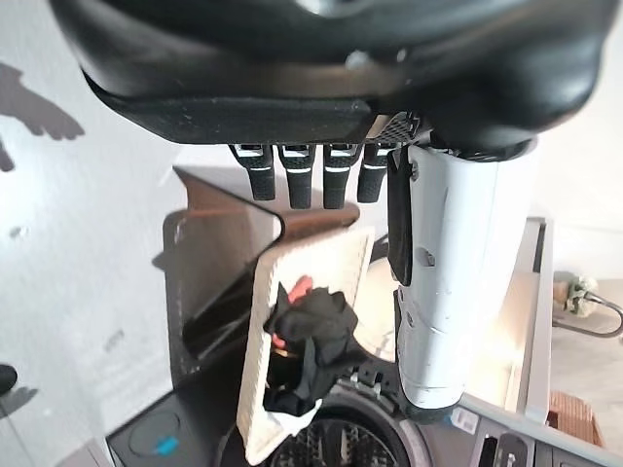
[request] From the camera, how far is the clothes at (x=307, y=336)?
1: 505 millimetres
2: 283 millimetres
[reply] 1
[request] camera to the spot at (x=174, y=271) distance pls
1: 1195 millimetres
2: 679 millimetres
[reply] 2
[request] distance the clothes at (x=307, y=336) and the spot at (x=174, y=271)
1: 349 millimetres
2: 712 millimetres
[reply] 1
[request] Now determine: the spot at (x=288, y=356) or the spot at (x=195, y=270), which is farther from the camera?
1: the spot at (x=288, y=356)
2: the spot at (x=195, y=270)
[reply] 2
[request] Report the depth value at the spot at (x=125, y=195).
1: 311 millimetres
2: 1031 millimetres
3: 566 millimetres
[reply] 3
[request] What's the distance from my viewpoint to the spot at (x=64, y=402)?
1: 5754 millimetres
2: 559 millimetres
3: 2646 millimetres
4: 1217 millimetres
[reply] 2
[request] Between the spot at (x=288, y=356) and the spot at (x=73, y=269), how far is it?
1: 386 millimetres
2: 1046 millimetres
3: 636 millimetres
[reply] 1
